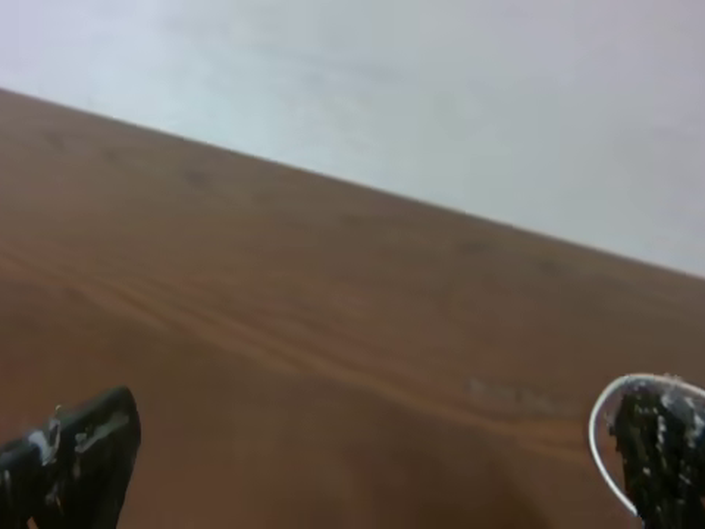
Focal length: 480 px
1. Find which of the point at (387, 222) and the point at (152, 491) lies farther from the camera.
That would be the point at (387, 222).
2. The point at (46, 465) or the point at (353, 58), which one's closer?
Pretty sure it's the point at (46, 465).
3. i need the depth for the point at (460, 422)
The depth is 31.7 centimetres.
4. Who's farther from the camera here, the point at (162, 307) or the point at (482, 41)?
I'd go with the point at (482, 41).
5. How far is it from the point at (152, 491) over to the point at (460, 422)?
18.9 centimetres
